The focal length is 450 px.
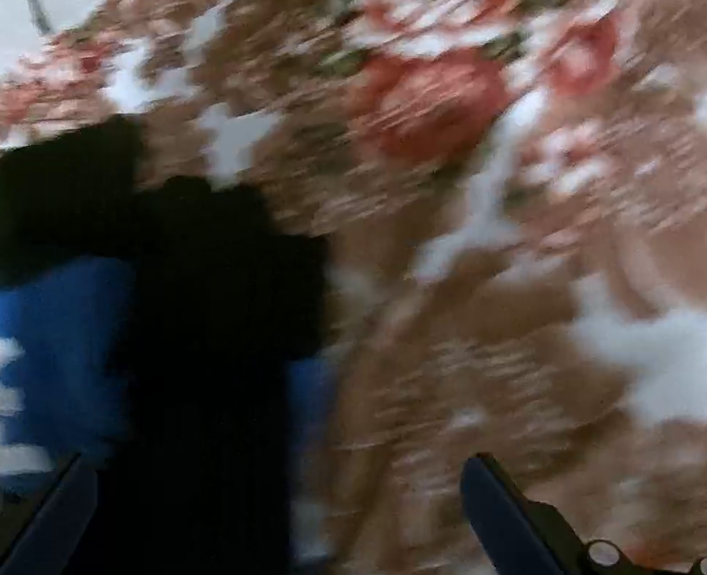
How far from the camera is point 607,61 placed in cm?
29.4

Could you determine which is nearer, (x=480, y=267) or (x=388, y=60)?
(x=480, y=267)

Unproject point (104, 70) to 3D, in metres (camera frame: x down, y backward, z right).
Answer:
(-0.322, -0.521, -0.337)

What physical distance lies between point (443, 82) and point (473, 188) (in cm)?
10.7

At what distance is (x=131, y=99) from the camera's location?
485 millimetres

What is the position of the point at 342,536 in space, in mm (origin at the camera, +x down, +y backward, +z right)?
(142, -232, -2)

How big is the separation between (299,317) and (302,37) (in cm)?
30.3

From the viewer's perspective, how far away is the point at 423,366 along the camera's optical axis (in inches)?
10.40

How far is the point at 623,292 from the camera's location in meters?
0.242

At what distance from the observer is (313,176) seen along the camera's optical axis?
1.132 ft

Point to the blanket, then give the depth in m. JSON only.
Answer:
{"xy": [576, 300], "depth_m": 0.250}

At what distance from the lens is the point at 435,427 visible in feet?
0.807

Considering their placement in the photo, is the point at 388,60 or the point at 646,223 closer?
the point at 646,223

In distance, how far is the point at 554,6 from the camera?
32.8 cm

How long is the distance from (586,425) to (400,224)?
174 millimetres

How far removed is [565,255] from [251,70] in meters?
0.345

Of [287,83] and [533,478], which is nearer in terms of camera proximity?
[533,478]

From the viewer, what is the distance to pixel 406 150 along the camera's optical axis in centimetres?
32.5
